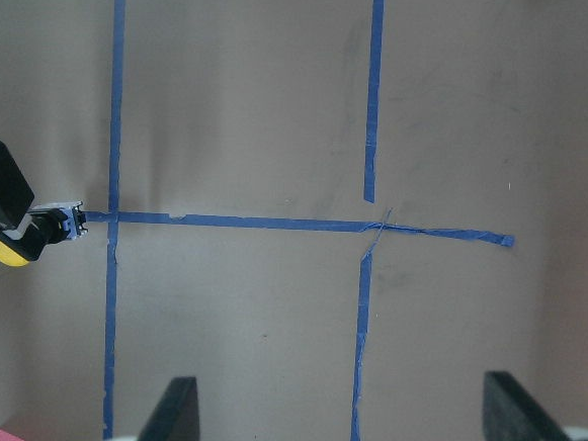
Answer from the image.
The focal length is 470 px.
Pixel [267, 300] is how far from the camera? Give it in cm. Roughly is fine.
45

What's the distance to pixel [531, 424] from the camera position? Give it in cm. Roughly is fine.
11

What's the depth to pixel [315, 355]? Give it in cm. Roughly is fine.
45

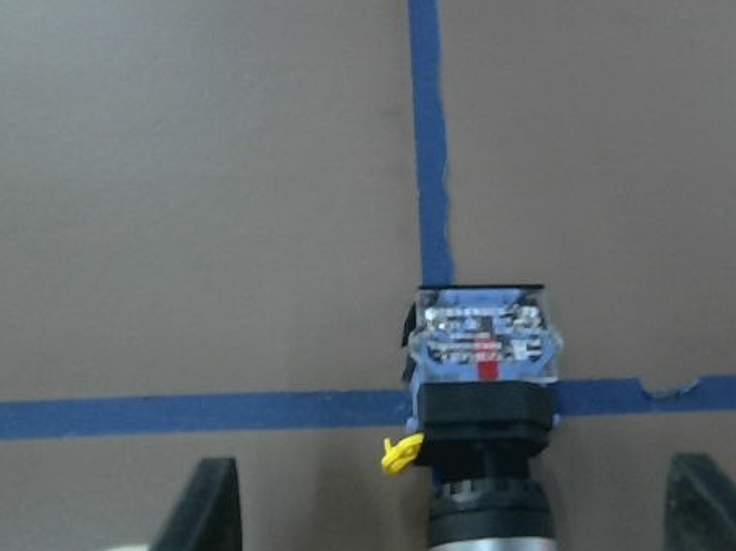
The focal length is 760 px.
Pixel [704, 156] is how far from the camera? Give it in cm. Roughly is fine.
23

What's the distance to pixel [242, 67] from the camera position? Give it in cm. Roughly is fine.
24

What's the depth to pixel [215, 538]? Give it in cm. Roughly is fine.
13

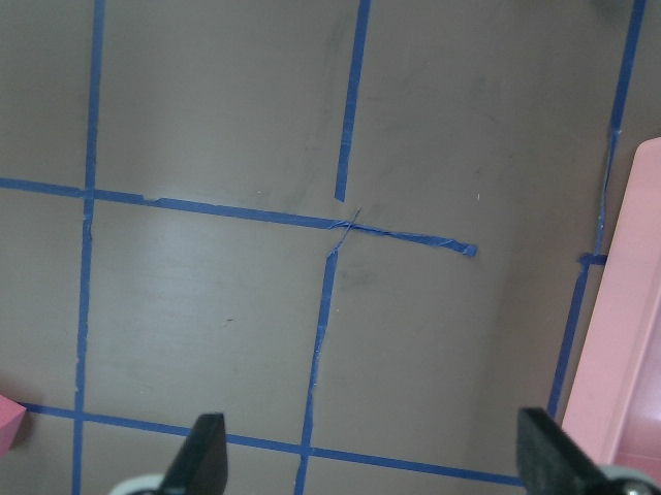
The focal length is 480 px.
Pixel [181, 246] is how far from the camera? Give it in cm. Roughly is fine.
47

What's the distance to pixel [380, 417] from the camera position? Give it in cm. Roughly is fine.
48

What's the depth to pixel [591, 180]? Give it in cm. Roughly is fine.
44

